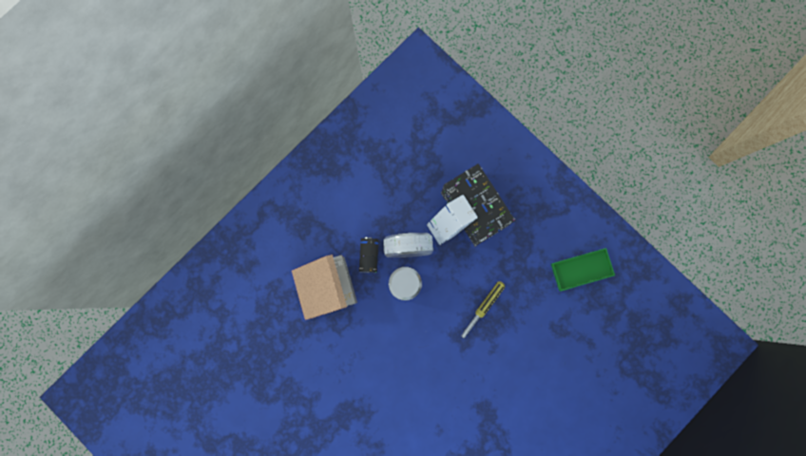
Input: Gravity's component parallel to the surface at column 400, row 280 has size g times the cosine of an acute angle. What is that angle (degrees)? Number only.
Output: 90
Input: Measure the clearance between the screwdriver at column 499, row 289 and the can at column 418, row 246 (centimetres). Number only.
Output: 12.8
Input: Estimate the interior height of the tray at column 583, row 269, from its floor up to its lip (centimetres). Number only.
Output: 0.8
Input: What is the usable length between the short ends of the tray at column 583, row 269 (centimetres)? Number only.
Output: 9.9
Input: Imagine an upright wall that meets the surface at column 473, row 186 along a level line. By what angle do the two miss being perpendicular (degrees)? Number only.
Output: 0
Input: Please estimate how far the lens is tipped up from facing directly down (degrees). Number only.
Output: 7
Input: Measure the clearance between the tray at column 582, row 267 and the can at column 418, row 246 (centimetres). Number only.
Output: 22.0
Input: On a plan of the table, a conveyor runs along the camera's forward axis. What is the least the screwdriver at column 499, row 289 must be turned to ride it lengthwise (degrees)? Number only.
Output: 37
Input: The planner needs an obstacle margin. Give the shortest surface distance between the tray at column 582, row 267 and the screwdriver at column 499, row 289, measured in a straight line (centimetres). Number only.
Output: 9.3
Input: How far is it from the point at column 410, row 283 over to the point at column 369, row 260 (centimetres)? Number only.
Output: 13.1
